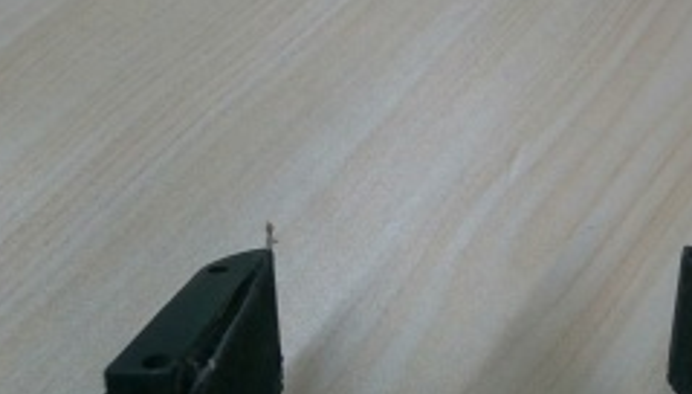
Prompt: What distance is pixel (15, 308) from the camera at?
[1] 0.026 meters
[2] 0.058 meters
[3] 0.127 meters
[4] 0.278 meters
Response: 3

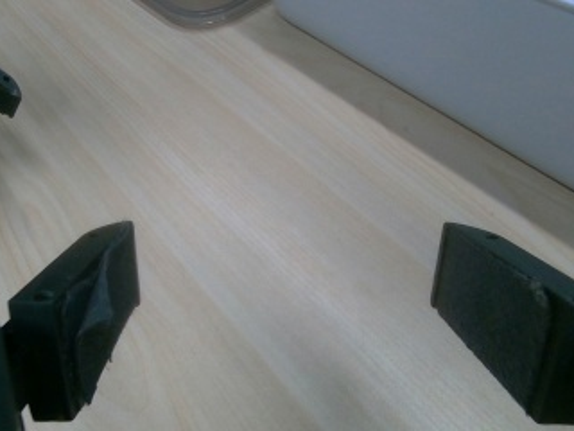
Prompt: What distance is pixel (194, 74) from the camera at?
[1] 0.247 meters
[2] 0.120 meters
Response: 1

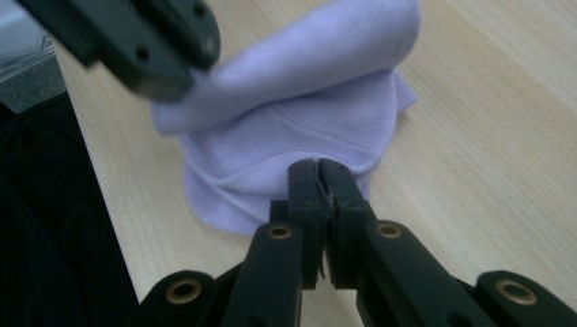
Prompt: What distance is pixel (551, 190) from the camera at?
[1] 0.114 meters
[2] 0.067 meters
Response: 1

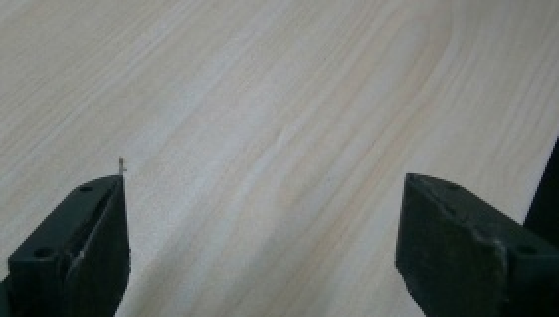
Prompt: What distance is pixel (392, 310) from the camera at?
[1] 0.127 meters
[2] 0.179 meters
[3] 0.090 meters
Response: 1

